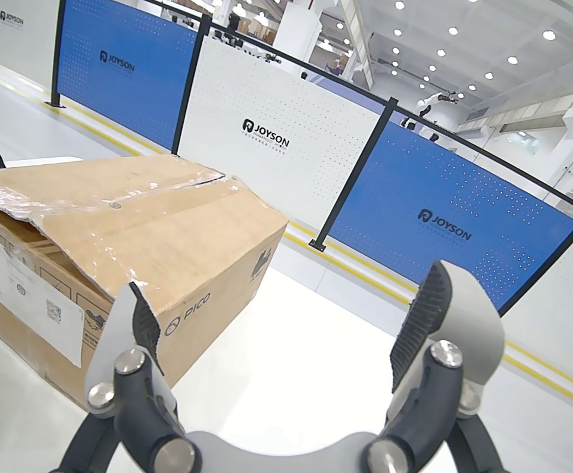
Along the camera's optical axis, how much farther is point (119, 144) than point (559, 207)? Use a full sentence.

In this image, point (119, 144) is behind point (559, 207) by roughly 0.63 metres.

Looking at this photo, is point (198, 418) farther from the camera than point (316, 390)? Return a boolean.

False

Check whether the distance from the camera to point (175, 41) is below 1 metre. Return a boolean.

False

Between point (171, 36) and point (175, 41), what's the distance? Use a full sentence.

The distance of point (171, 36) from point (175, 41) is about 0.05 metres.

